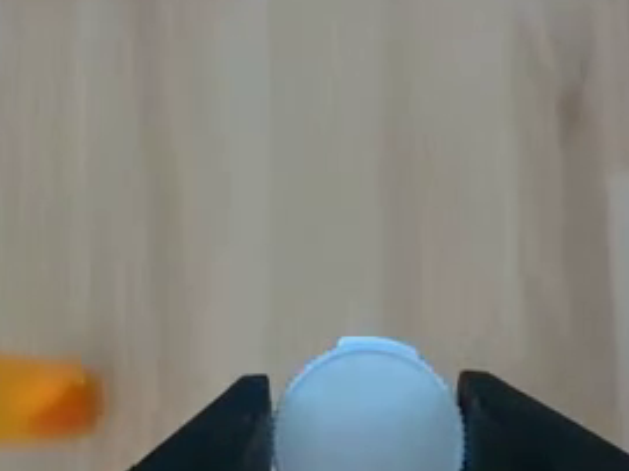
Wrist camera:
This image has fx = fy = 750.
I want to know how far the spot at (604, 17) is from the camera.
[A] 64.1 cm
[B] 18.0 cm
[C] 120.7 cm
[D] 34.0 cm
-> D
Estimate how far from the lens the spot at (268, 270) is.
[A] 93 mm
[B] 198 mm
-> B
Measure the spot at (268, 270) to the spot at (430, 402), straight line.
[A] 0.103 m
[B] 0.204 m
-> A
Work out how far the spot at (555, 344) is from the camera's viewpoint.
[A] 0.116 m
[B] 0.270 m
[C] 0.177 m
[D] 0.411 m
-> C
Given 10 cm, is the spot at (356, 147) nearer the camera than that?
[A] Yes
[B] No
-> B
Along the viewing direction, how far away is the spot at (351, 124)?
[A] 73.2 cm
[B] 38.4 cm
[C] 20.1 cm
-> C
